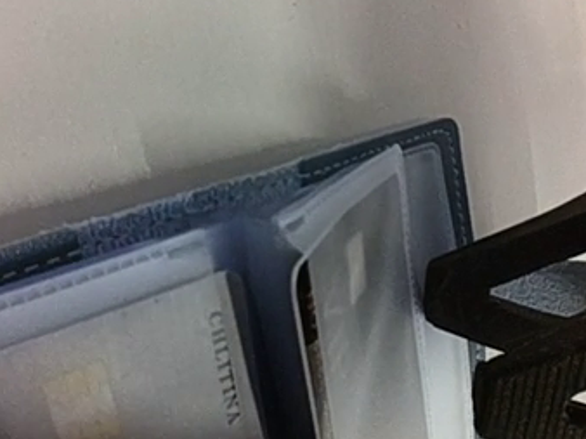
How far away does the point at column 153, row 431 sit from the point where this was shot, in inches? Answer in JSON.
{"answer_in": 3.0}

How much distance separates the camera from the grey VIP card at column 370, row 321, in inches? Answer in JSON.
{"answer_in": 4.4}

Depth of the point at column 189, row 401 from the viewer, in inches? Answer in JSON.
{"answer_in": 3.2}

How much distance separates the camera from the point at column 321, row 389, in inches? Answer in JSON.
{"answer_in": 3.7}

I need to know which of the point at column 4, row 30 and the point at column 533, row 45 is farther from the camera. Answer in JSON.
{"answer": "point at column 533, row 45"}

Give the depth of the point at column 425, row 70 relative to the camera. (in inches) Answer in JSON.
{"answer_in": 5.6}

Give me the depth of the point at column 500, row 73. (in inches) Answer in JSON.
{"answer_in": 6.7}

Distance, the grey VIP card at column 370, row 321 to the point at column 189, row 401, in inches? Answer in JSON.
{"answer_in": 1.7}

